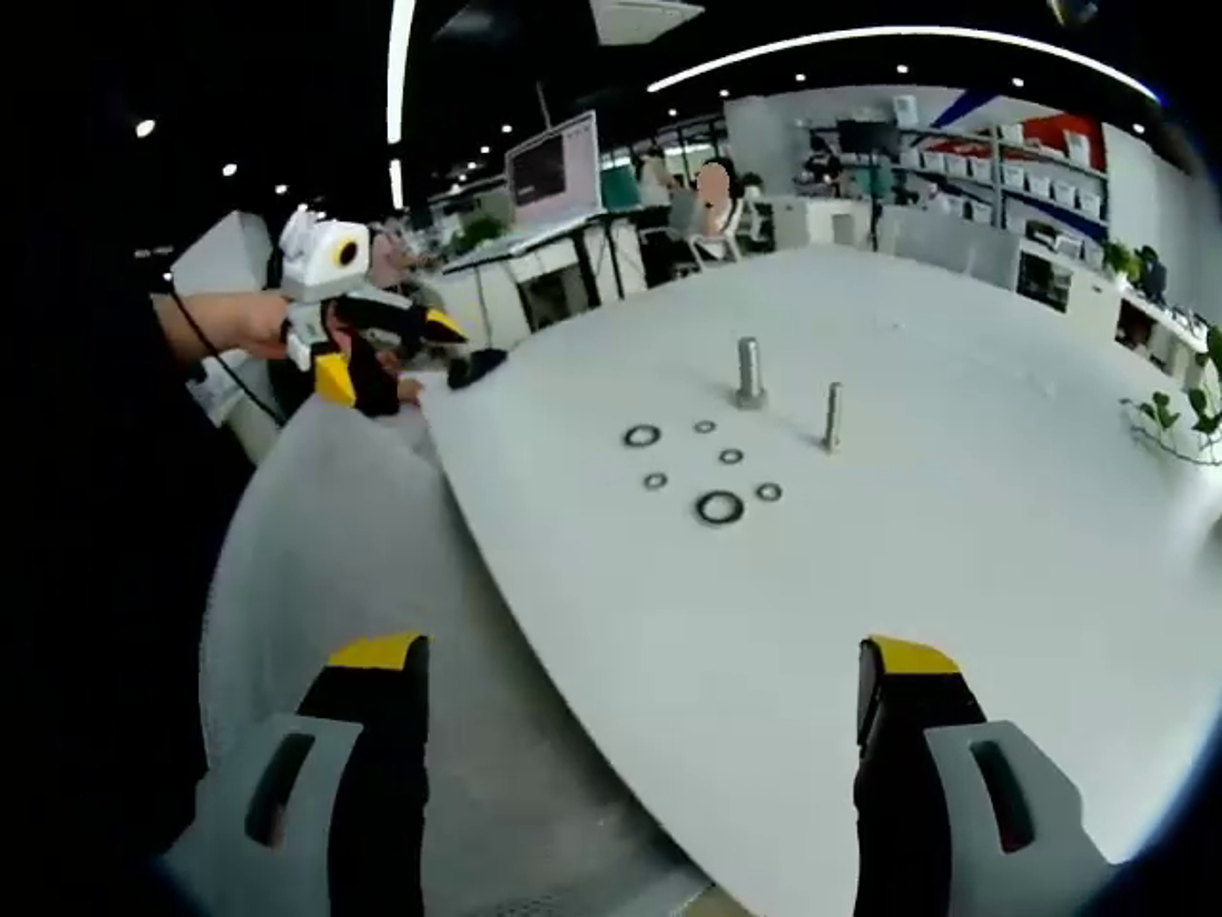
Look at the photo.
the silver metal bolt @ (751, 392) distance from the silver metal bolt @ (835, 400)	0.097 m
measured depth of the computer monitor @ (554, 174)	0.722 m
